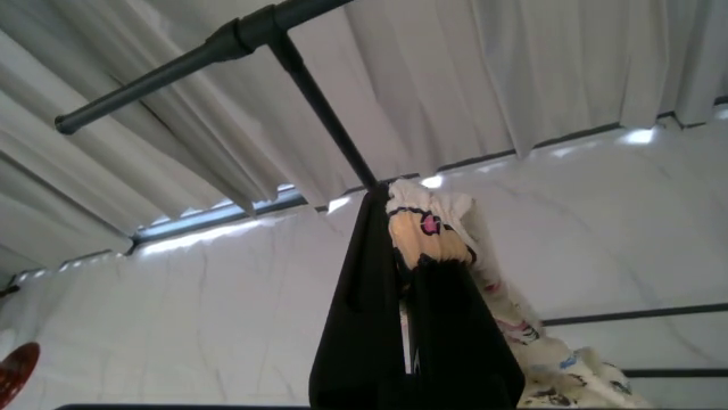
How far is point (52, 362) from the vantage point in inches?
80.32

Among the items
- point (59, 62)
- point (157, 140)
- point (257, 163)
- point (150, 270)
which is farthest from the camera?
point (150, 270)

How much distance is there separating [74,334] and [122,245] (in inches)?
21.61

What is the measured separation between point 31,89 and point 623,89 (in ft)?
7.672

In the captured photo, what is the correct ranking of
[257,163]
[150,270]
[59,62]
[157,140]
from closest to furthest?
1. [59,62]
2. [157,140]
3. [257,163]
4. [150,270]

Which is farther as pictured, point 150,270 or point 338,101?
point 150,270

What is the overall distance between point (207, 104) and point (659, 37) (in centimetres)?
155.1

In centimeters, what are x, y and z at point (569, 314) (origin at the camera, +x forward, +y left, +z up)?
(111.5, -62.6, -32.8)

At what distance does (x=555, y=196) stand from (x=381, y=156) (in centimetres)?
70.9

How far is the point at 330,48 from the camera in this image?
124.5cm

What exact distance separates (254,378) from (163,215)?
1.215 meters

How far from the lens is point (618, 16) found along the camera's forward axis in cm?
112.0

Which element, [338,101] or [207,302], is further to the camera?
[207,302]

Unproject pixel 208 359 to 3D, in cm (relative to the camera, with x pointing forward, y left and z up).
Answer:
(159.8, 67.4, -66.5)

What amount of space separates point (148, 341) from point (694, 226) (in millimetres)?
2270

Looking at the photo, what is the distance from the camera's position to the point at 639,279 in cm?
108.8

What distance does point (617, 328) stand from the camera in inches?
40.97

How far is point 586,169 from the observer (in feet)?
4.463

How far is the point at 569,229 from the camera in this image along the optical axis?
4.143ft

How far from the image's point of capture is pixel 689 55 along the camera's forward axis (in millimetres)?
1118

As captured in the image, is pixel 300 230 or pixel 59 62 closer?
pixel 59 62

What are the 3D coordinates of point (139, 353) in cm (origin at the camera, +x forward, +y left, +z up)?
(179.7, 110.3, -72.2)

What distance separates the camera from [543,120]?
1423 mm
